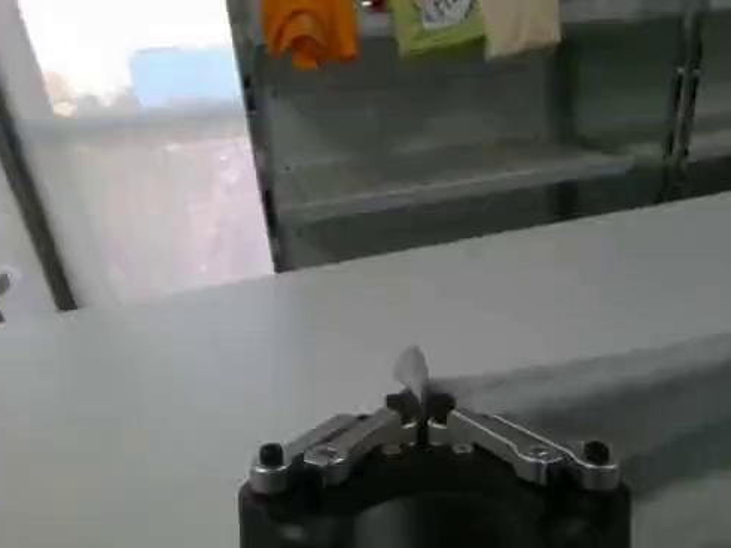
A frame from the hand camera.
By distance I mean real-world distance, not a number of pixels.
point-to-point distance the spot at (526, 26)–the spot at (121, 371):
1.055 metres
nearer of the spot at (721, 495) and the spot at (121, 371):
the spot at (721, 495)
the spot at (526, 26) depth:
1.058 metres
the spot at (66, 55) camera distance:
1.427 metres
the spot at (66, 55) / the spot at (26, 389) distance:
1.379 metres
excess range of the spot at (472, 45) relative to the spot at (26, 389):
0.659 metres
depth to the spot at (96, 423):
0.343 metres
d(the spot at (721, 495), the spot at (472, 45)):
1.021 metres
